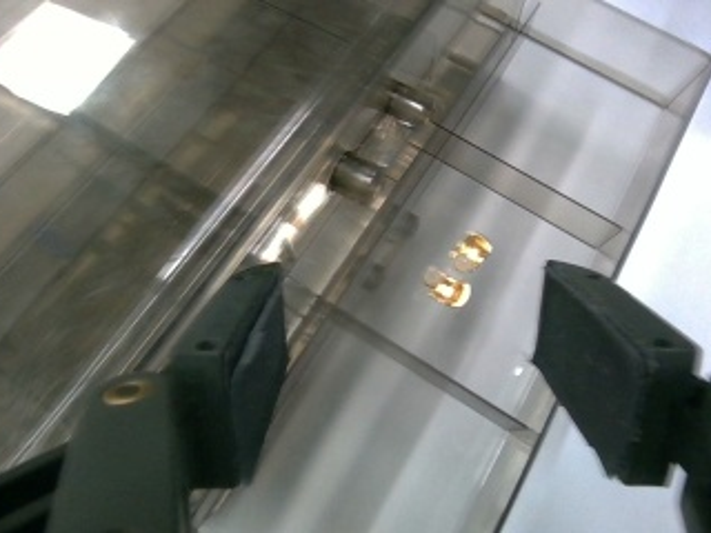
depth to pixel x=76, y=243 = 20.8 cm
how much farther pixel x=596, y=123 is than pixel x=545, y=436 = 4.9 cm
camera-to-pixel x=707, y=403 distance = 6.5 cm
